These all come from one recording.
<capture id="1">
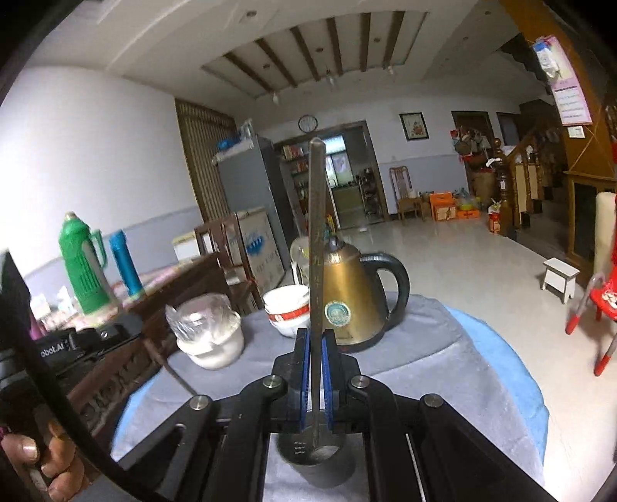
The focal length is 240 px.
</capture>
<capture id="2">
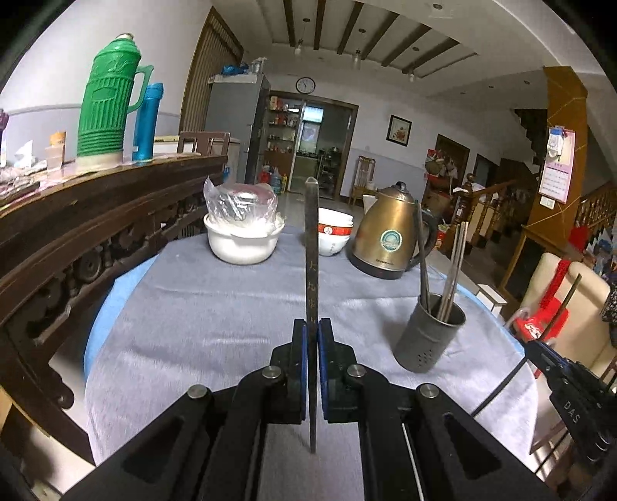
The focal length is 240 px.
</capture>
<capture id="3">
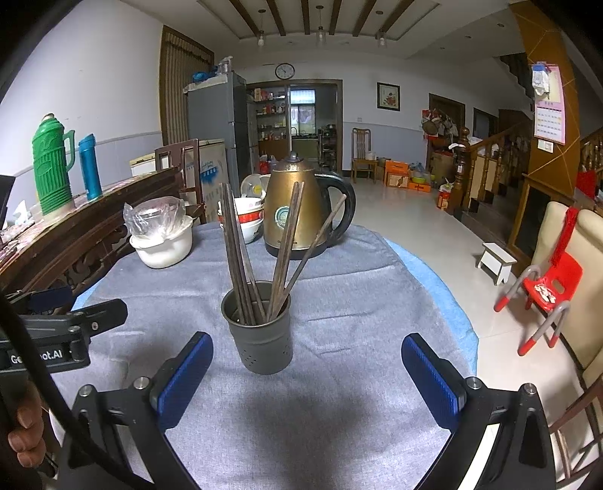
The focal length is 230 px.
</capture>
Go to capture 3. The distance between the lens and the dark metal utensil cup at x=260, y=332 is 0.2 meters.
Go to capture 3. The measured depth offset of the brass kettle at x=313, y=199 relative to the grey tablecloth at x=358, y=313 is 0.1 meters.
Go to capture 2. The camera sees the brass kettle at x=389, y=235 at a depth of 0.5 meters.
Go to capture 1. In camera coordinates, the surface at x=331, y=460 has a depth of 0.2 meters.
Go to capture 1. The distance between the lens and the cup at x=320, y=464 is 0.2 meters.
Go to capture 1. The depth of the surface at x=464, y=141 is 3.5 meters.
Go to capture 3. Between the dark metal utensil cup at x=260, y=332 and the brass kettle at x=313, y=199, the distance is 0.3 meters.
